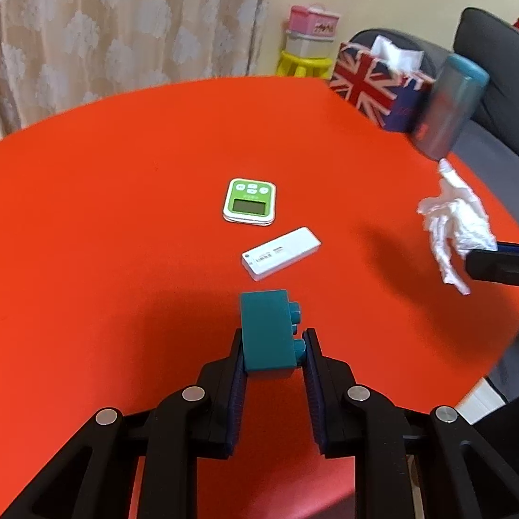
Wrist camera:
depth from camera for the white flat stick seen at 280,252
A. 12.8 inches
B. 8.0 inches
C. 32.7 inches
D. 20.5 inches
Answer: B.
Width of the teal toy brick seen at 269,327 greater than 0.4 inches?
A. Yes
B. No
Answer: A.
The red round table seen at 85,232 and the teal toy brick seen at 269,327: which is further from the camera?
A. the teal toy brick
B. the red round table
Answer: B.
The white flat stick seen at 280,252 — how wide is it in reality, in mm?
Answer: 22 millimeters
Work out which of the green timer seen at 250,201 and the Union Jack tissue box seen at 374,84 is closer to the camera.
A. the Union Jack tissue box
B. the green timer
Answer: B.
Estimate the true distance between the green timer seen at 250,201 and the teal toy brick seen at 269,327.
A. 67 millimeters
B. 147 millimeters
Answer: B.
